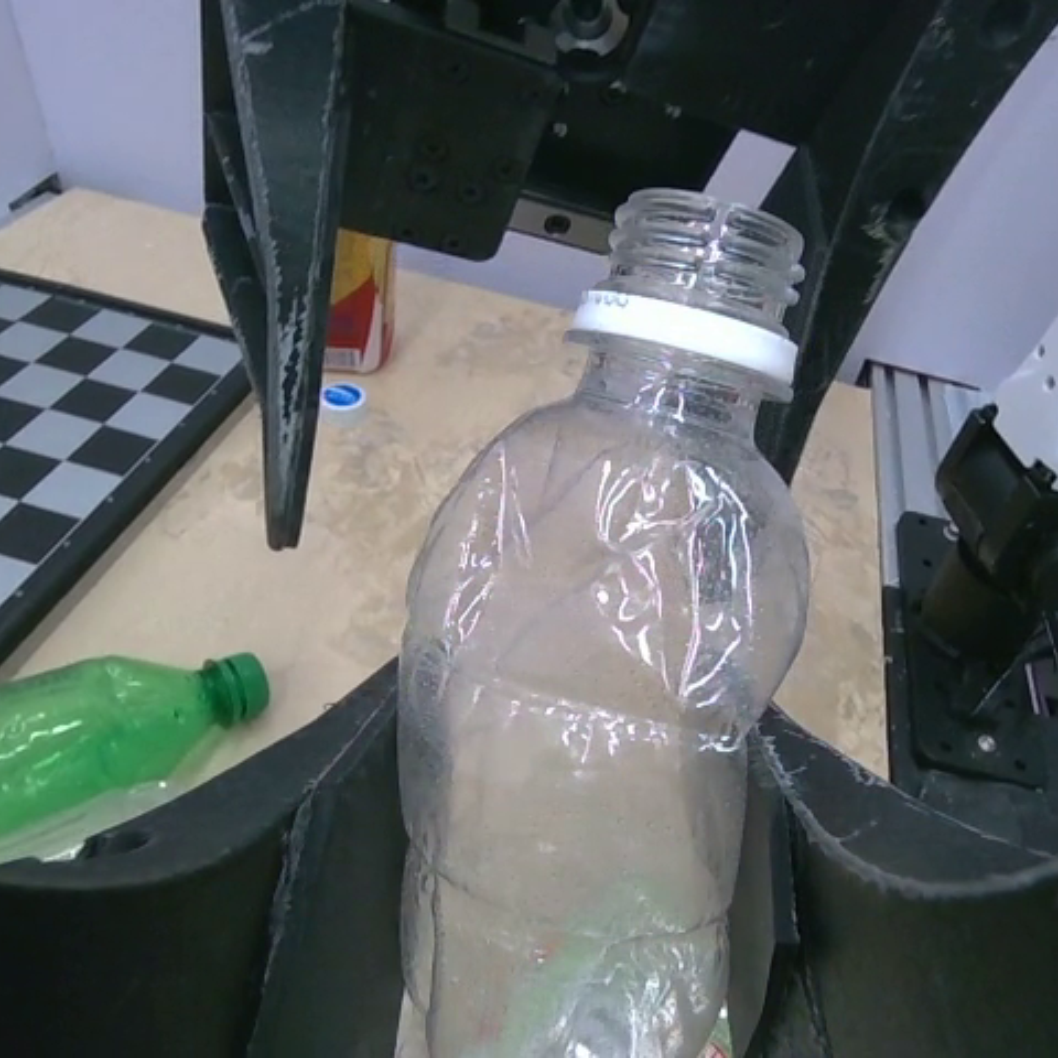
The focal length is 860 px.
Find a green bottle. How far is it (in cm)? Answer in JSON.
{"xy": [42, 743], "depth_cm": 32.6}
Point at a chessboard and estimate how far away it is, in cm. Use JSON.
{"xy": [54, 406], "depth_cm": 50.1}
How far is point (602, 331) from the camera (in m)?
0.11
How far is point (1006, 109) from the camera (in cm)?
58.7
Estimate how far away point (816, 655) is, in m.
0.49
